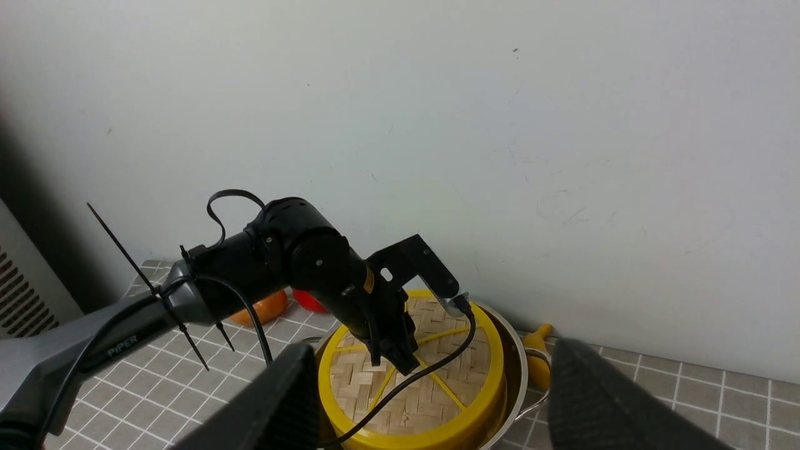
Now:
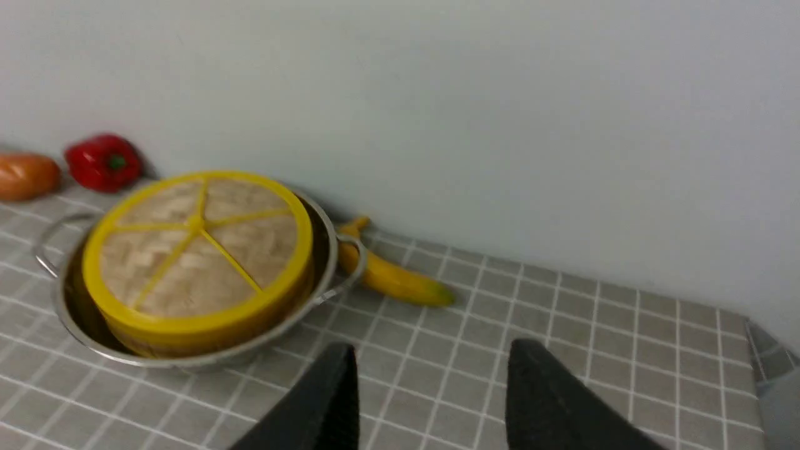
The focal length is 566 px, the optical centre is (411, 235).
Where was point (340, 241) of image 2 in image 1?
[528, 353]
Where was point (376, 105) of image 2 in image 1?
[555, 227]
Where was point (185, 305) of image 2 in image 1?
[401, 421]
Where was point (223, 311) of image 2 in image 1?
[433, 427]
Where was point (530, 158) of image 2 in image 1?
[720, 266]
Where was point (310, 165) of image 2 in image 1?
[495, 281]
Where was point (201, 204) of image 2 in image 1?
hidden
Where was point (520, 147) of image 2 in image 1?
[708, 256]
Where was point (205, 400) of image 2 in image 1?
out of view
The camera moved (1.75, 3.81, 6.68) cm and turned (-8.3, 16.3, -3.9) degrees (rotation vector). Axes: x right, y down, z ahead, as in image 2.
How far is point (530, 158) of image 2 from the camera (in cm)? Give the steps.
In image 1: (720, 266)
Lens distortion: small
Without the rotation = (720, 266) rotated by (8.3, -16.3, 3.9) degrees = (535, 198)
Disparity in y = 198 - 158 = 40 px
Pixels from centre = 198 - 235 = -37 px
Depth = (focal length * move down - pixels from centre * move ahead) / disparity = (566 * 3.81 - (-37) * 6.68) / 40 = (2156.46 - (-247.16)) / 40 = 2403.62 / 40 = 60.1 cm
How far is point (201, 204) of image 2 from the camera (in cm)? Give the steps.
In image 1: hidden, so can't triangulate
Depth by eye ≈ 60.9 cm
